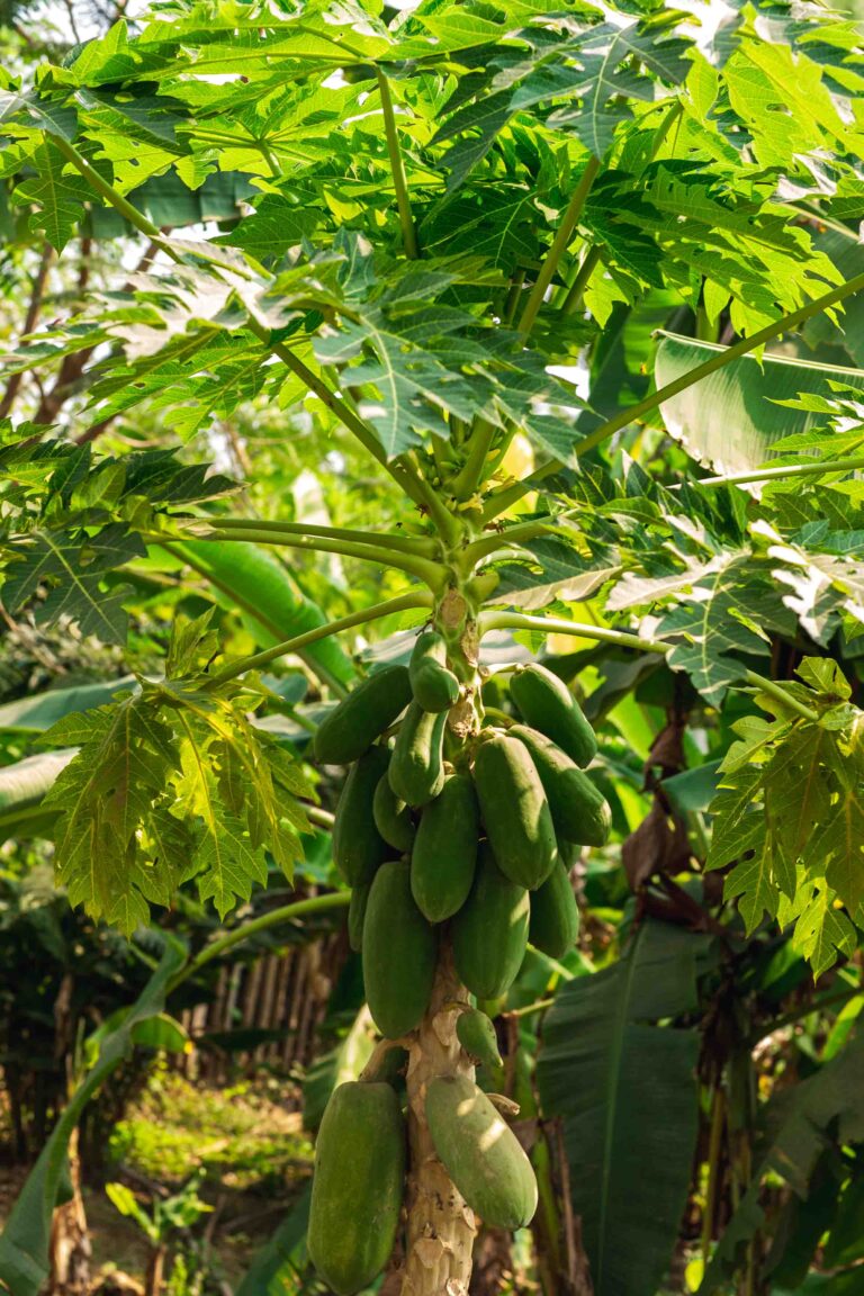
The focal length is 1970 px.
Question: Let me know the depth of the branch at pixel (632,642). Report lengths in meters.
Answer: approx. 2.75 m

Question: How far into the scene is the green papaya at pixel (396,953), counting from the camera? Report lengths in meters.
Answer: approx. 2.63 m

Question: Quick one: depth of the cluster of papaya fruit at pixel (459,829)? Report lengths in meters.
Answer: approx. 2.64 m

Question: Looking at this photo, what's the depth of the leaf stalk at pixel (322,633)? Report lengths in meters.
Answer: approx. 2.90 m

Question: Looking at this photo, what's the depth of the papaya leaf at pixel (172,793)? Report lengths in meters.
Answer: approx. 3.03 m

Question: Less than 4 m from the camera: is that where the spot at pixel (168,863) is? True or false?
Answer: true

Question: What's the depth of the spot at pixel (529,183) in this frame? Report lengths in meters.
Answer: approx. 2.82 m

